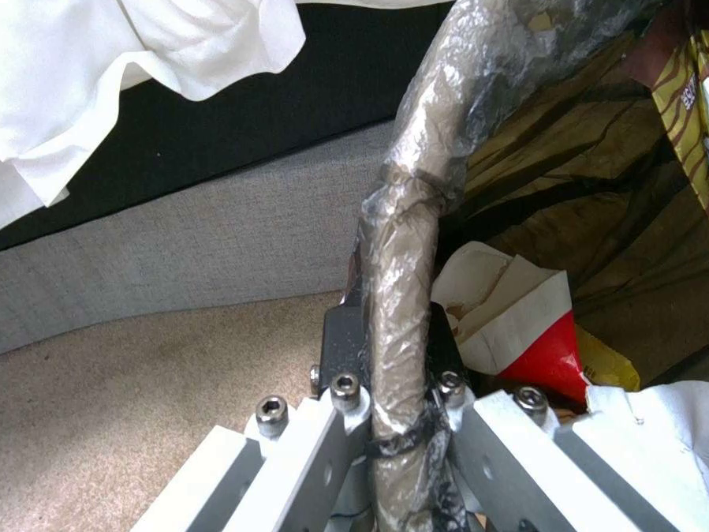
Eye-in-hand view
Query: Can you tell how far the surface at (261, 148) is from the camera?
Result: 0.431 m
Query: Estimate, in the real 3D scene, the distance from the surface at (555, 58) to the surface at (220, 88).
Result: 0.306 m
Query: The surface at (220, 88) closer than the surface at (45, 369)? (Y/N)
Result: Y
Query: How far into the scene is the surface at (264, 168), counting from the camera?
Result: 0.452 m
Query: Depth to the surface at (275, 287), please.
Result: 0.557 m
Query: How far away does the surface at (302, 243) sit from the point where this was shot?
Result: 0.514 m
